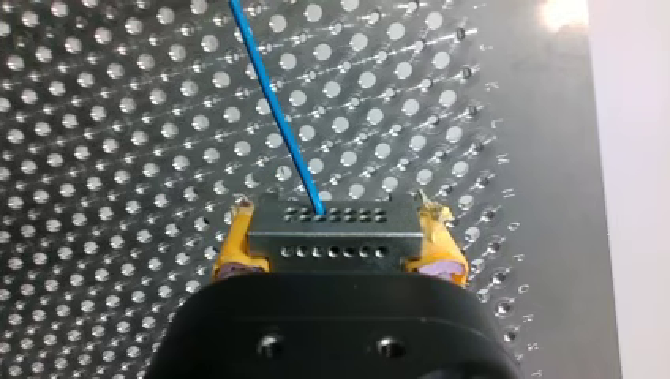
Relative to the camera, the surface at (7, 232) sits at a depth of 32cm.
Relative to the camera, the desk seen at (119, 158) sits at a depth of 29cm.
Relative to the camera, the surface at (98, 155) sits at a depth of 29cm.
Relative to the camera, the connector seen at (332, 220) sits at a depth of 12cm.
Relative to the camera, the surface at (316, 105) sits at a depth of 27cm.
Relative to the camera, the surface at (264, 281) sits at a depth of 9cm.
